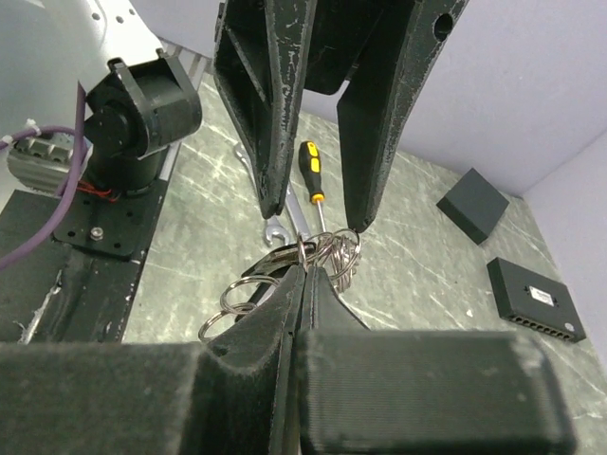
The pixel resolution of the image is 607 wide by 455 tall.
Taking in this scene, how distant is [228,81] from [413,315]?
43.2cm

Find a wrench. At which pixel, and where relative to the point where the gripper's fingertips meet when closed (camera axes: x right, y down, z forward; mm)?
[274, 230], offset (-37, -14, 355)

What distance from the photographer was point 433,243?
636 mm

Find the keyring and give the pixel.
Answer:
[339,252]

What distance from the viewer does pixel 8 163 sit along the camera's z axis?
0.41 m

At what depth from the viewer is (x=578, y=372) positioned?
0.60 metres

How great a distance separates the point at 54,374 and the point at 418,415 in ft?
0.09

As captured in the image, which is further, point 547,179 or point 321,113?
point 547,179

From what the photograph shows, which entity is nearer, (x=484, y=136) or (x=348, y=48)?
(x=348, y=48)

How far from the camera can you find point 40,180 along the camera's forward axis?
412 mm

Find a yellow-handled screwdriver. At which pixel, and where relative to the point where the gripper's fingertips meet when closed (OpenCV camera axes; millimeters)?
[312,171], offset (11, -97, 429)

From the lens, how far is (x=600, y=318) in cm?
66.4

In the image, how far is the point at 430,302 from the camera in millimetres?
553

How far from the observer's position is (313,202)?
564 millimetres

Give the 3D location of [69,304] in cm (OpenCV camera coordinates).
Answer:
(-20.0, 6.6, 36.1)

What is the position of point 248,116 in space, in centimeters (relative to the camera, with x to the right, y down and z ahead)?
(-2.3, -4.6, 17.0)

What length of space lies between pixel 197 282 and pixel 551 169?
0.77m

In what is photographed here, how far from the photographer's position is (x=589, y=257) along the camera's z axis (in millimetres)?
711

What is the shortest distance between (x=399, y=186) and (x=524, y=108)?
0.28 metres

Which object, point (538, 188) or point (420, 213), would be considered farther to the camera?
point (538, 188)
